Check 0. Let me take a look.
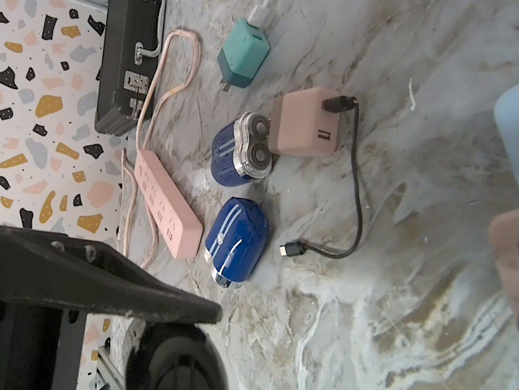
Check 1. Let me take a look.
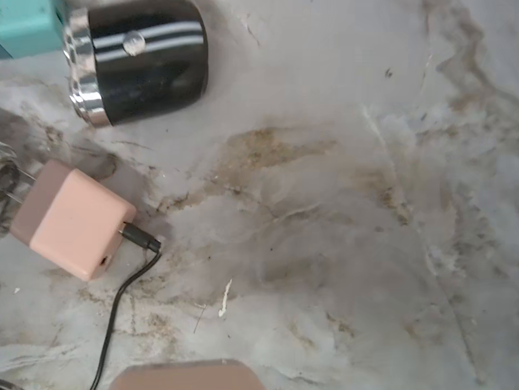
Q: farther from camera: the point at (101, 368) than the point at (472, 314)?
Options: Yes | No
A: No
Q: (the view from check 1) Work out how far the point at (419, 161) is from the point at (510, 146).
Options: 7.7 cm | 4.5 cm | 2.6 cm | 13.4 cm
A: 4.5 cm
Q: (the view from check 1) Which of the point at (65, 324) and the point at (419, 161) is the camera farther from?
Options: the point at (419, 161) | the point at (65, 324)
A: the point at (419, 161)
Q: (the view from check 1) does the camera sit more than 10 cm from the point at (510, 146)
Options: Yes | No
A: Yes
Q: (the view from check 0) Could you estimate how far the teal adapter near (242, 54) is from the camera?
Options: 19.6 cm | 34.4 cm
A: 34.4 cm
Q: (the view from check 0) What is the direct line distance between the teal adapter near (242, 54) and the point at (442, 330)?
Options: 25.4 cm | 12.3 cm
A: 25.4 cm
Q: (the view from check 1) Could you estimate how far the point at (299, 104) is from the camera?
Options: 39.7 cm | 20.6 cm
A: 20.6 cm
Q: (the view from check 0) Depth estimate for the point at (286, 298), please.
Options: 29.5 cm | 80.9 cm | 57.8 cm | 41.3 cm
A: 29.5 cm
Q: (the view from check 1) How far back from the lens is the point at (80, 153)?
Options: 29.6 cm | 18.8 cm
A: 18.8 cm
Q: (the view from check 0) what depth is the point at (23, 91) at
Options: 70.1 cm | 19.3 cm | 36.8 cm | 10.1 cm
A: 70.1 cm
